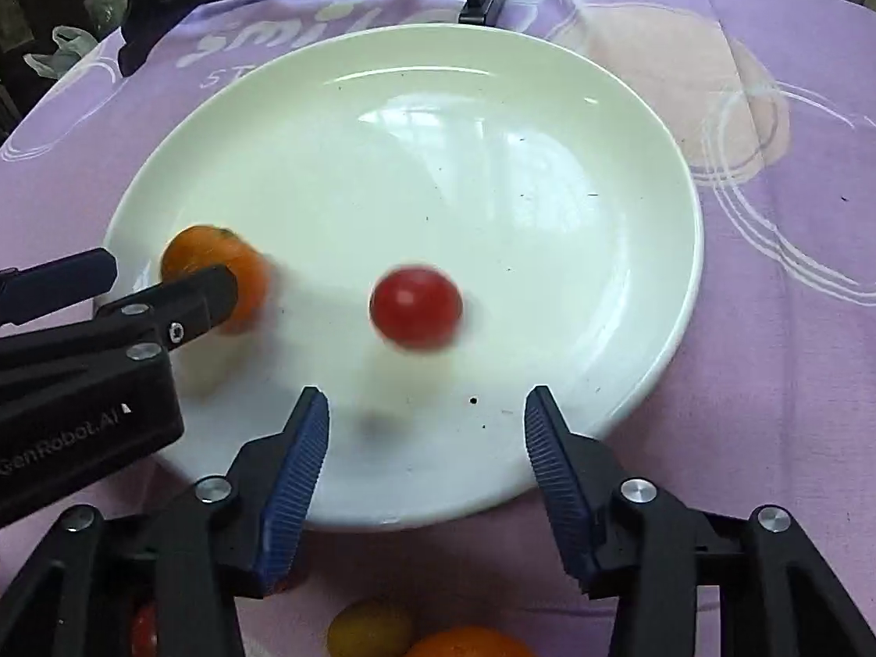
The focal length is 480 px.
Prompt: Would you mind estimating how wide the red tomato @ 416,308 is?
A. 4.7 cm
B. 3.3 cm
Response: B

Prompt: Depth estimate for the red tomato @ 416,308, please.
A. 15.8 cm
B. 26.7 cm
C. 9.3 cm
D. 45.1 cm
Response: A

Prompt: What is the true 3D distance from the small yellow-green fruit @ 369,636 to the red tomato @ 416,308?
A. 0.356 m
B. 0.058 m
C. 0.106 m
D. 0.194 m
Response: C

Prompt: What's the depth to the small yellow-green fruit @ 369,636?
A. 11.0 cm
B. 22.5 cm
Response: A

